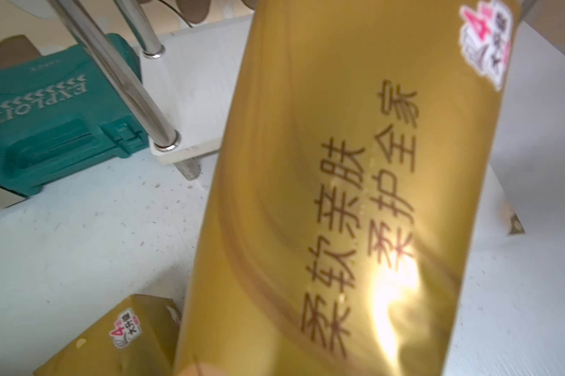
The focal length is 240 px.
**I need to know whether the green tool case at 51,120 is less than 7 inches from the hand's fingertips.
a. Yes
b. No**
b

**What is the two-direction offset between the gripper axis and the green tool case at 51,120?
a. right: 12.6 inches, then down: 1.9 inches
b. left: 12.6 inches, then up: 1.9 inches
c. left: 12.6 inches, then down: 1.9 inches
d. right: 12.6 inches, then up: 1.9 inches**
b

